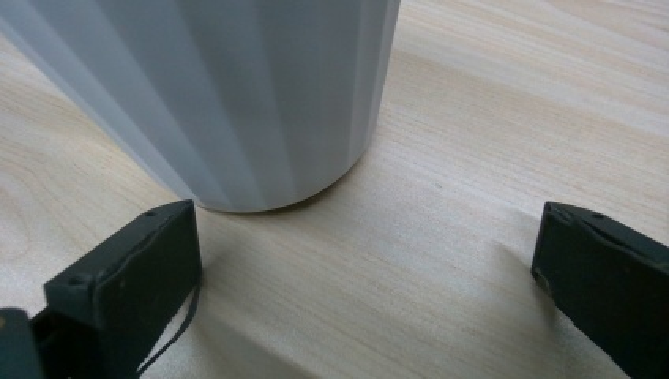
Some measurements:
Prompt: How far is the surface at (611, 316) from me, looking through this camera?
Response: 6.4cm

Prompt: What is the direct line distance between the surface at (573, 302) and the surface at (321, 321)?
Response: 5.9cm

Prompt: Who is nearer to the camera, the surface at (459, 81) or the surface at (150, 289)?
Response: the surface at (150, 289)

Prompt: Compute the depth of the surface at (321, 321) in camera coordinates.
Response: 9.2cm

Prompt: Find the distance between the surface at (459, 81) and the surface at (611, 316).
Response: 9.4cm

Prompt: Does the surface at (573, 302) lie beyond 4cm of the camera? True or false?
Response: true

Prompt: How far into the scene is the surface at (183, 285), counting from the camera?
Response: 7.7cm

Prompt: Depth of the surface at (303, 332) from the viewer?
Response: 9.1cm

